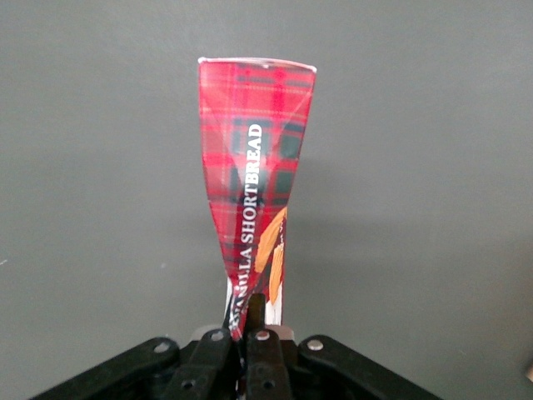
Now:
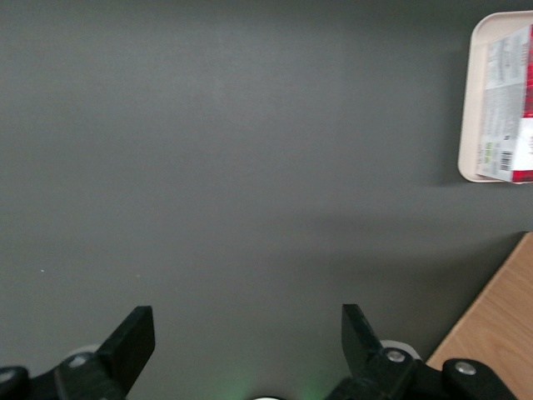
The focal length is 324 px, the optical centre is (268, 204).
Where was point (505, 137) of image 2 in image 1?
out of view
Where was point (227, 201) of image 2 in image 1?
[309, 153]
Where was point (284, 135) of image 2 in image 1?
[399, 57]
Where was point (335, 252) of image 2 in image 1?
[446, 225]
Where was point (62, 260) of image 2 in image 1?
[38, 246]
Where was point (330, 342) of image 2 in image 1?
[424, 346]
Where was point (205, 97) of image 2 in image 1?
out of view
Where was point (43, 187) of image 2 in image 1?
[8, 126]
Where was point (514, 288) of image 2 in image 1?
out of view
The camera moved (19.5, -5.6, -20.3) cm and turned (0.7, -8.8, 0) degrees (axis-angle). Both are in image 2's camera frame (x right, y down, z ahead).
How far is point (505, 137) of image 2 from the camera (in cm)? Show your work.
Match in image 1: out of view, so can't triangulate
Estimated depth ≈ 47.9 cm
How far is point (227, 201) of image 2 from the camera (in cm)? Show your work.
Match in image 1: (309, 153)
Lens distortion: small
Without the rotation = (309, 153) rotated by (-0.7, 8.8, 0) degrees = (361, 155)
Shift in x = 361 − 227 = 134 px
Pixels from centre = 361 − 268 = 93 px
Depth = (focal length × move right − pixels from centre × move ahead) / shift = (324 × 19.5 − 93 × (-20.3)) / 134 = (6318 − (-1887.9)) / 134 = 8205.9 / 134 = 61.2 cm
